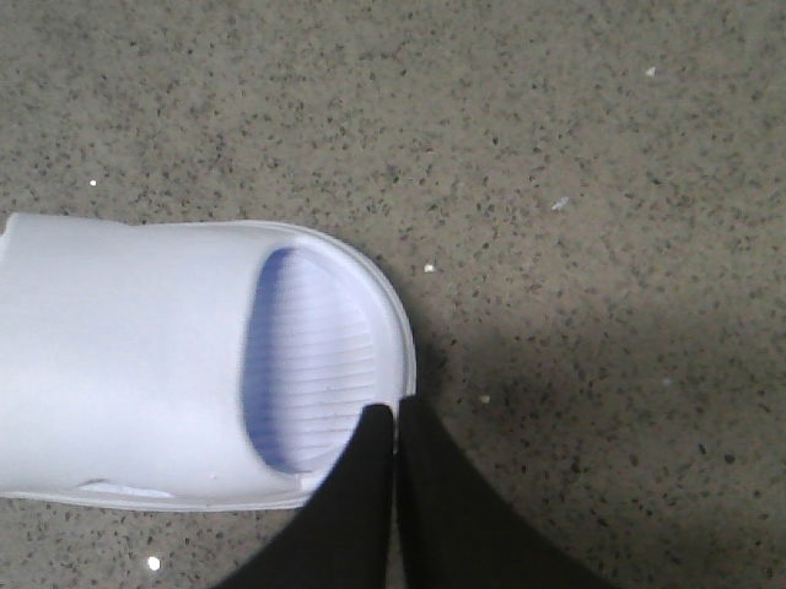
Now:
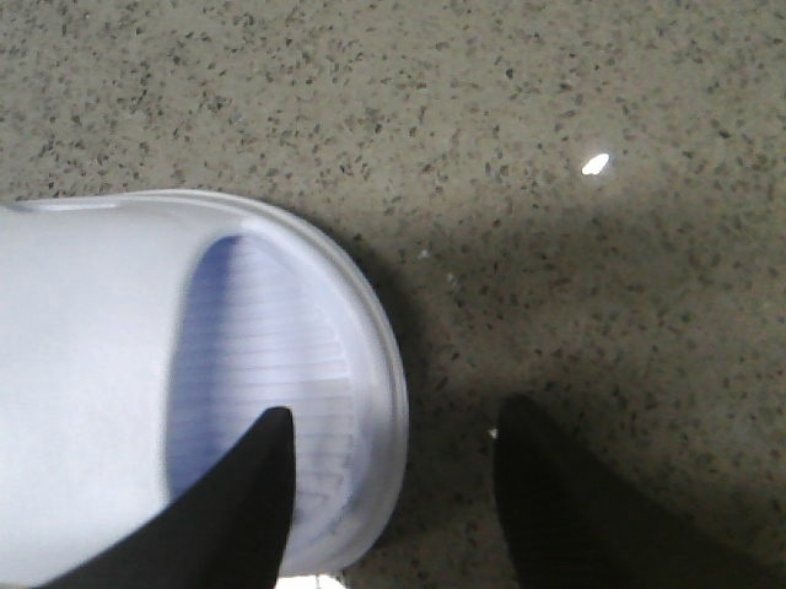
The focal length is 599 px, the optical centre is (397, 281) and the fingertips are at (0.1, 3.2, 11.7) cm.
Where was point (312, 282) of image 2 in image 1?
[345, 279]
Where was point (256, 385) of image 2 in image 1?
[300, 358]
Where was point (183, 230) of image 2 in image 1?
[254, 241]
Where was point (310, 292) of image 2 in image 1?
[343, 287]
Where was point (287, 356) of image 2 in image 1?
[325, 335]
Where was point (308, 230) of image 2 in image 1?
[344, 246]
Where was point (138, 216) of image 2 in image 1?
[220, 233]
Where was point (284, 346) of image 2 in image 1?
[322, 328]
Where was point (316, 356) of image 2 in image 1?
[347, 333]
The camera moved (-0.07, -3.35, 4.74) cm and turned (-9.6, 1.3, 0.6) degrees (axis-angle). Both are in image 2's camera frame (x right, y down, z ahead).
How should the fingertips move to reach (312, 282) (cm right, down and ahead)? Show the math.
Match in image 1: (345, 279)
Lens distortion: small
Corrected for the turn = (345, 279) rotated by (9.6, -1.3, -0.6) degrees = (330, 178)
Parallax in y = 178 - 282 = -104 px
Pixels from centre = 178 - 281 = -103 px
Depth = (focal length · move down - pixels from centre · move ahead) / parallax = (599 · (-3.35) - (-103) · 4.74) / (-104) = (-2006.65 - (-488.22)) / (-104) = -1518.43 / (-104) = 14.6 cm
Right of the camera = (x - centre x) · depth / focal length = (312 - 397) · 14.6 / 599 = -2.1 cm
Down from the camera = (y - centre y) · depth / focal length = (282 - 281) · 14.6 / 599 = 0.0 cm
From the fingertips = (right, down, depth) - fingertips = (-2.1, 0.0, 14.6) - (0.1, 3.2, 11.7) = (-2.2, -3.2, 2.9) cm
Is that point where the fingertips would close? no
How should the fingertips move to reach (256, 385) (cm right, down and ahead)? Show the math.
Match in image 1: (300, 358)
Lens distortion: small
Corrected for the turn = (300, 358) rotated by (9.6, -1.3, -0.6) degrees = (287, 258)
Parallax in y = 258 - 385 = -127 px
Pixels from centre = 258 - 281 = -23 px
Depth = (focal length · move down - pixels from centre · move ahead) / parallax = (599 · (-3.35) - (-23) · 4.74) / (-127) = (-2006.65 - (-109.02)) / (-127) = -1897.63 / (-127) = 14.9 cm
Right of the camera = (x - centre x) · depth / focal length = (256 - 397) · 14.9 / 599 = -3.5 cm
Down from the camera = (y - centre y) · depth / focal length = (385 - 281) · 14.9 / 599 = 2.6 cm
From the fingertips = (right, down, depth) - fingertips = (-3.5, 2.6, 14.9) - (0.1, 3.2, 11.7) = (-3.6, -0.6, 3.2) cm
Is that point where the fingertips would close? no
